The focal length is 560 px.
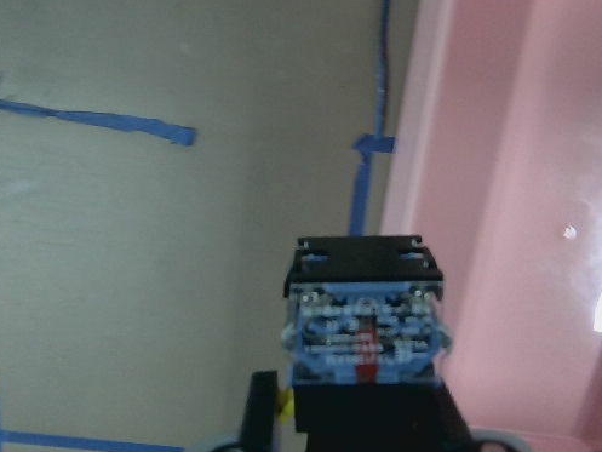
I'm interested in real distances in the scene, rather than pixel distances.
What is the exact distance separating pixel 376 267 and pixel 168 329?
0.28 meters

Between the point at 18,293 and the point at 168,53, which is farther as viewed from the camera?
the point at 18,293

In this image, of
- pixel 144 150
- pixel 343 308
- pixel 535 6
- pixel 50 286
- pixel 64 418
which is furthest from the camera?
pixel 64 418

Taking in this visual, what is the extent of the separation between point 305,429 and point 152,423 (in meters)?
0.31

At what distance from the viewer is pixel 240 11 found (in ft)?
1.02

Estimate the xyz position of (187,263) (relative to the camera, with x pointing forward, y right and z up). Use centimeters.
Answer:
(36.1, -7.3, -2.4)

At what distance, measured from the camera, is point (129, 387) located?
1.286 feet

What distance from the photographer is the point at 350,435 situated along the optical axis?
0.13 meters

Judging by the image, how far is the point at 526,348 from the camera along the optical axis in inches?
14.77

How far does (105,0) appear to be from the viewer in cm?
30.9

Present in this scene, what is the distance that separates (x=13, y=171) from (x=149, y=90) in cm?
10.0

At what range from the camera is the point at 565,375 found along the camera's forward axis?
38.1 cm

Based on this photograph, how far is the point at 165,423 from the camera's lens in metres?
0.40

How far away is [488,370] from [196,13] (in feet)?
0.96

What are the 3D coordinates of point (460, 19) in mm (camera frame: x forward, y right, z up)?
(308, 89, 114)

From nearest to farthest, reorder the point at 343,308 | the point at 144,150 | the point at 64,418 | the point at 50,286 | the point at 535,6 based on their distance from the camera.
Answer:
the point at 343,308 < the point at 535,6 < the point at 144,150 < the point at 50,286 < the point at 64,418

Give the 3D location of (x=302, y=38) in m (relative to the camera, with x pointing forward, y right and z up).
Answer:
(0.314, 0.001, 0.106)

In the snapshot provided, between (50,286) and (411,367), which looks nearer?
(411,367)

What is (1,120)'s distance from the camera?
0.33 meters

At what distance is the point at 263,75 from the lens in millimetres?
321

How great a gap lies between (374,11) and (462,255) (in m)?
0.16

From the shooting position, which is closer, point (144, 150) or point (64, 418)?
point (144, 150)
